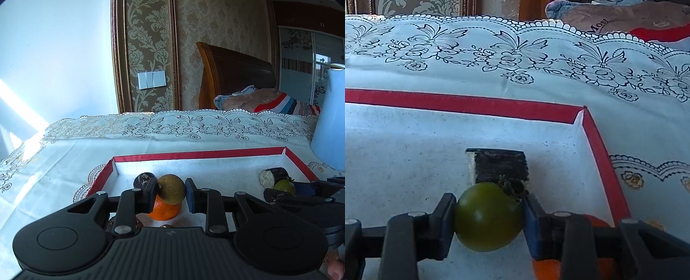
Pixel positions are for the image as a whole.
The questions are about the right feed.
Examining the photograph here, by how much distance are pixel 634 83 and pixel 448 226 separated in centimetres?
32.4

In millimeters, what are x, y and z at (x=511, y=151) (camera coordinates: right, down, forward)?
(-3, 6, 179)

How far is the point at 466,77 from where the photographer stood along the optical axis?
1.068 ft

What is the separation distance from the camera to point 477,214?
0.12 metres

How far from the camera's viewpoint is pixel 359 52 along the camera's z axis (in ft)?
1.18

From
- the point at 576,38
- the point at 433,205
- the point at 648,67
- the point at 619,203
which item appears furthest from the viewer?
the point at 576,38

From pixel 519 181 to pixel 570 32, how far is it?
1.235 ft

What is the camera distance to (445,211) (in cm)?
11.2

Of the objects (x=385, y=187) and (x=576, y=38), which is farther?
(x=576, y=38)

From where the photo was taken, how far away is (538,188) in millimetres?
203

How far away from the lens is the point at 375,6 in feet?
2.38

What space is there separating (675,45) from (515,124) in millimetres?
1100

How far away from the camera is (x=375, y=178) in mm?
192

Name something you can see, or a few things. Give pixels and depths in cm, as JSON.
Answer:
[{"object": "green tomato", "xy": [488, 222], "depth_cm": 12.3}]

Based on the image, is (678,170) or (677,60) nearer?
(678,170)

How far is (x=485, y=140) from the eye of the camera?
23.4 cm

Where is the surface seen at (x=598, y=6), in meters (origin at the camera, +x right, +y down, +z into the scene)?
(0.305, -0.477, 1.032)

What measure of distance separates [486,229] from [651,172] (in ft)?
0.53
